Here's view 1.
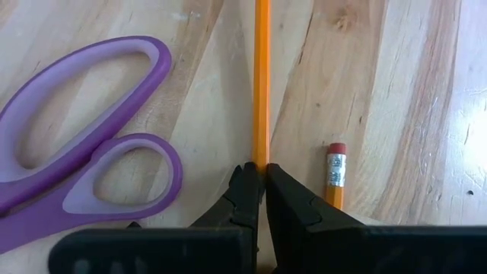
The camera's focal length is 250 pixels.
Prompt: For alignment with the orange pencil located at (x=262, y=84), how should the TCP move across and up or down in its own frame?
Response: Left by 0.001 m; up by 0.038 m

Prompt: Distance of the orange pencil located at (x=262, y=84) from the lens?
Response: Approx. 0.112 m

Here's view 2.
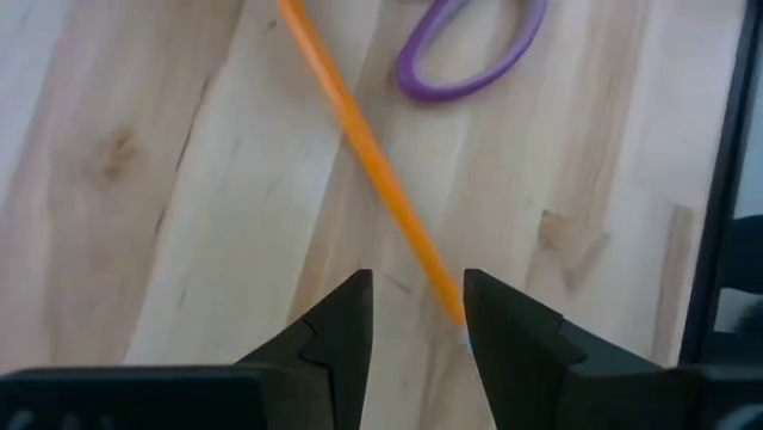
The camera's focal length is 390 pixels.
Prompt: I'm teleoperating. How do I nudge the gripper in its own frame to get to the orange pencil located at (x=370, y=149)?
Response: Left by 0.016 m; up by 0.031 m; forward by 0.042 m

